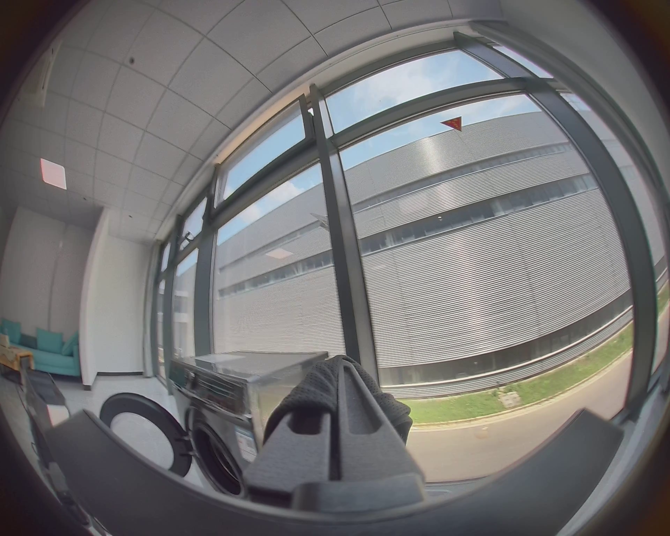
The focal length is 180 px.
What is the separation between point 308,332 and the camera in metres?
0.963

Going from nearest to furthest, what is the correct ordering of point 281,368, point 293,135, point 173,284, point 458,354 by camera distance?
1. point 281,368
2. point 458,354
3. point 293,135
4. point 173,284

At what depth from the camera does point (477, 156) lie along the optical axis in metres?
0.671

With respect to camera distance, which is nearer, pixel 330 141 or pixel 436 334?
pixel 436 334

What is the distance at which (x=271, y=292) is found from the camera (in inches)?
46.41

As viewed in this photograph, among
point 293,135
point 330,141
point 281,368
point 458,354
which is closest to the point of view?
point 281,368

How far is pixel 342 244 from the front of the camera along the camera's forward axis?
78.4 centimetres

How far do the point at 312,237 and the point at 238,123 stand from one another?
1755 millimetres

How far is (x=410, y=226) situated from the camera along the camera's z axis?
0.790 metres

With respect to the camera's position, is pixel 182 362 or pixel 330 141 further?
pixel 330 141

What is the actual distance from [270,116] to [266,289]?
5.991 ft

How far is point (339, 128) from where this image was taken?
1.095 m

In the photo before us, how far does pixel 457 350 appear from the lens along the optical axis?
601 millimetres

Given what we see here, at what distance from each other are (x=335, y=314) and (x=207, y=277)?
1459mm

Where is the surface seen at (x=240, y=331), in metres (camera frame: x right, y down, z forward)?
(-0.727, 0.495, 1.279)

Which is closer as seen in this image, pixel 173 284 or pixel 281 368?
pixel 281 368

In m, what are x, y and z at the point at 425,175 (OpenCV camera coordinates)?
(0.455, -0.464, 0.790)

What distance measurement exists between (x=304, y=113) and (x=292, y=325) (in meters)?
1.637

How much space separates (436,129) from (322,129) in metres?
0.716

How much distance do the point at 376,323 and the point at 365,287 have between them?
17.1 cm

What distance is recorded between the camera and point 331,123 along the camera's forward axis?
116.0 centimetres

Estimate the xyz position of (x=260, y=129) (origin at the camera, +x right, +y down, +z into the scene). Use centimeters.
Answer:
(-80.9, -151.8, 162.0)

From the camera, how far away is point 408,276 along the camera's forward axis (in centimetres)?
75.8
